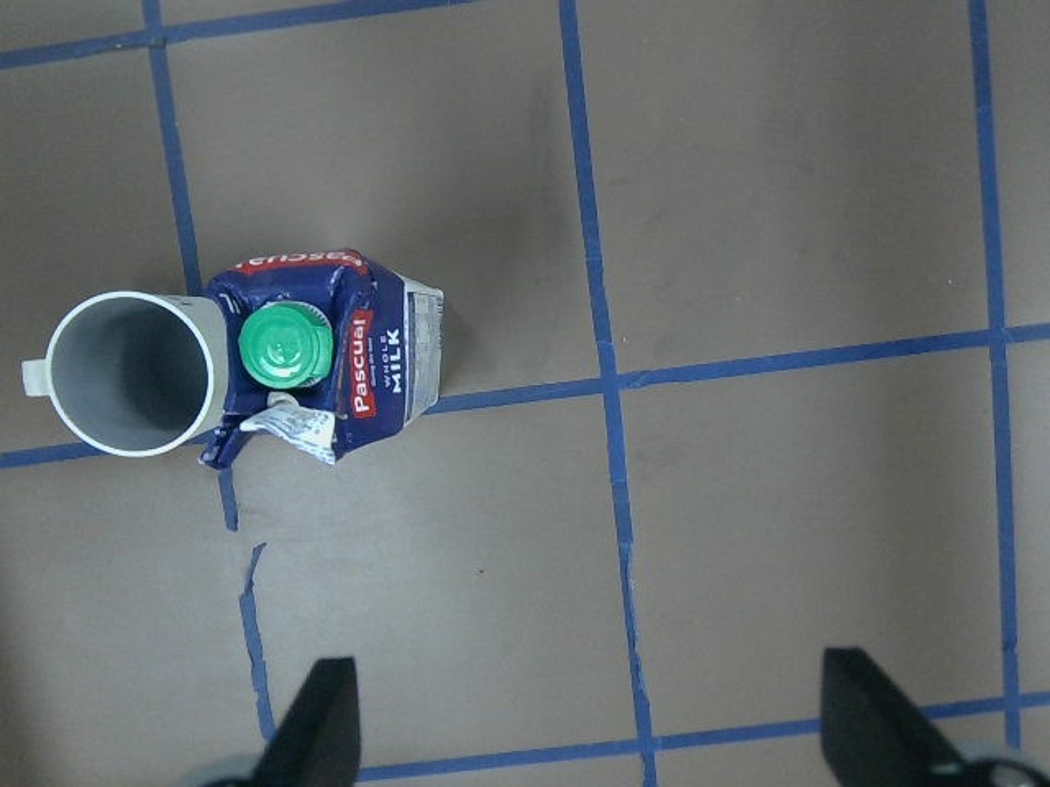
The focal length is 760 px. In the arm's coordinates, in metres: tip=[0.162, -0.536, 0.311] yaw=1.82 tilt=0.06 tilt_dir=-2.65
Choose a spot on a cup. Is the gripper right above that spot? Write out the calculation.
Cup: pixel (130, 376)
Where the gripper would land: (556, 457)
Offset right in the picture ≈ -0.250 m
Offset up in the picture ≈ 0.056 m
Picture right, in the arm's axes = (cos(yaw), sin(yaw)) = (cos(1.82), sin(1.82)) = (-0.247, 0.969)
Picture up, in the arm's axes = (-sin(yaw), cos(yaw)) = (-0.969, -0.247)
Move = offset right × picture right + offset up × picture up = -0.250 × (-0.247, 0.969) + 0.056 × (-0.969, -0.247) = (0.007, -0.256) m
Target = tip + move = (0.162, -0.536) + (0.007, -0.256) = (0.169, -0.792) m
Distance to move = √(0.007² + (-0.256)²) = 0.256 m
Lined up (within 0.02 m)? 0.256 ≥ 0.02, so no
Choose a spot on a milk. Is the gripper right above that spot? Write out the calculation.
Milk: pixel (328, 351)
Where the gripper would land: (556, 457)
Offset right in the picture ≈ -0.100 m
Offset up in the picture ≈ 0.068 m
Picture right, in the arm's axes = (cos(yaw), sin(yaw)) = (cos(1.82), sin(1.82)) = (-0.247, 0.969)
Picture up, in the arm's axes = (-sin(yaw), cos(yaw)) = (-0.969, -0.247)
Move = offset right × picture right + offset up × picture up = -0.100 × (-0.247, 0.969) + 0.068 × (-0.969, -0.247) = (-0.041, -0.114) m
Target = tip + move = (0.162, -0.536) + (-0.041, -0.114) = (0.121, -0.650) m
Distance to move = √((-0.041)² + (-0.114)²) = 0.121 m
Lined up (within 0.02 m)? 0.121 ≥ 0.02, so no
